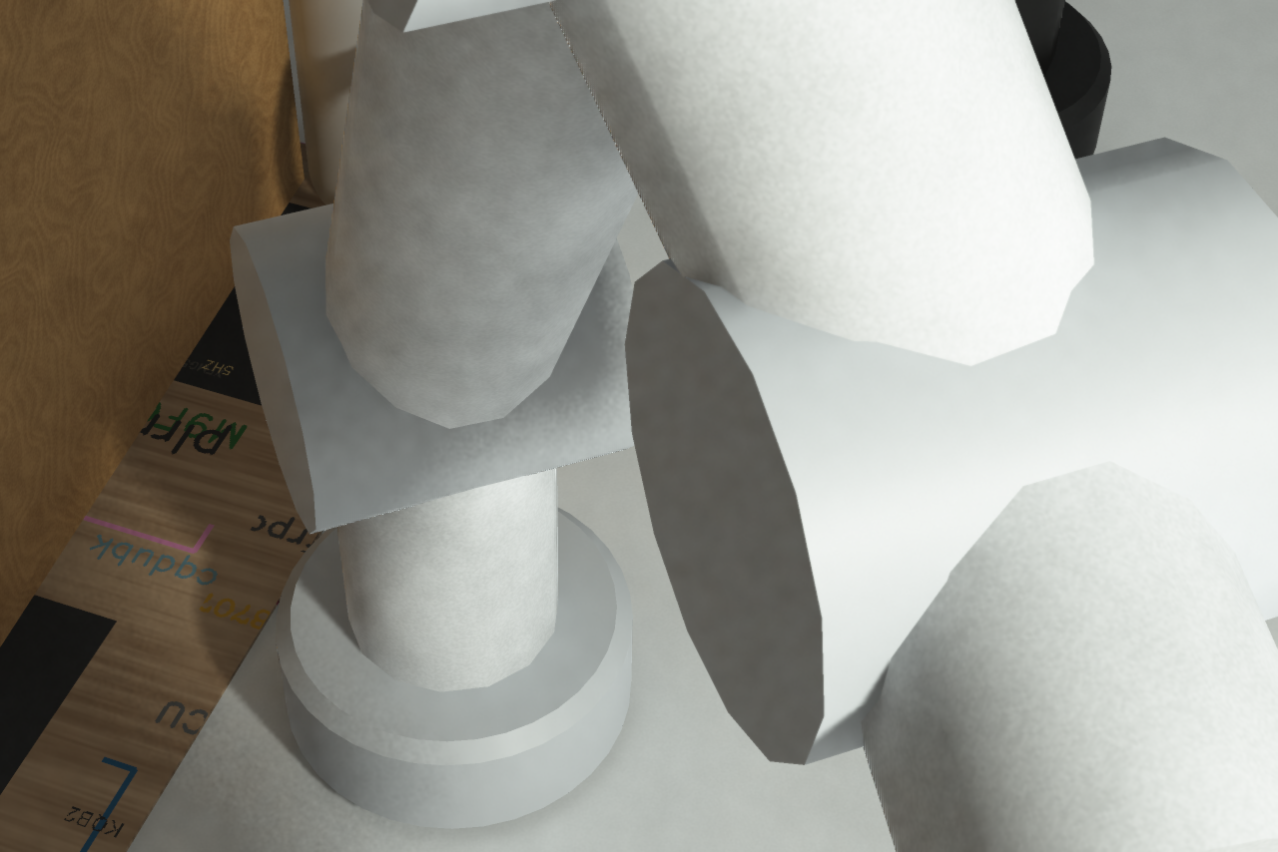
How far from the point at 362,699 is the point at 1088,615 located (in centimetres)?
30.2

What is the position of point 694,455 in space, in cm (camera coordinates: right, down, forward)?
(0.7, 0.4, 28.9)

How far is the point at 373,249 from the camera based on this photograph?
381 millimetres

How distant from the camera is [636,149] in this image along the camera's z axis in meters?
0.265

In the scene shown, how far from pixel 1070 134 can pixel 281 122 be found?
0.801ft

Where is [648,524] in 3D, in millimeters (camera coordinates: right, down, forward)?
(3, 27, 613)

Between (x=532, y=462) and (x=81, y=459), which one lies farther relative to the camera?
(x=81, y=459)

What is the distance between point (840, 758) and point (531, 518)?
0.116 metres

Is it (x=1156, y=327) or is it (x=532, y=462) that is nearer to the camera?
(x=1156, y=327)

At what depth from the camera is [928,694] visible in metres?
0.259

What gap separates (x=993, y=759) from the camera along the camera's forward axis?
0.250 m

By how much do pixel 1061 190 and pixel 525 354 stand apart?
16.6 centimetres

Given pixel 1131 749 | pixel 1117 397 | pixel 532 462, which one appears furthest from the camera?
pixel 532 462

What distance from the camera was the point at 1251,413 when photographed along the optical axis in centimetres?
27.0

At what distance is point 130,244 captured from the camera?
597 mm

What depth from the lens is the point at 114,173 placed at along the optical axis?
0.578 meters

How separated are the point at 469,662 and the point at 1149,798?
299 millimetres

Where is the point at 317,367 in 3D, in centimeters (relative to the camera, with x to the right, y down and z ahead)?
(-6.4, -1.2, 44.0)

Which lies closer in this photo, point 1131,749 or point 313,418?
point 1131,749

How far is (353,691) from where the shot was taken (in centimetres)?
53.0

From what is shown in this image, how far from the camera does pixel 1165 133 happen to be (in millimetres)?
734

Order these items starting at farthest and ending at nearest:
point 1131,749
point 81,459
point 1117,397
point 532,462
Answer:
point 81,459
point 532,462
point 1117,397
point 1131,749

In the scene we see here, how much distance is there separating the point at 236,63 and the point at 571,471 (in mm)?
152
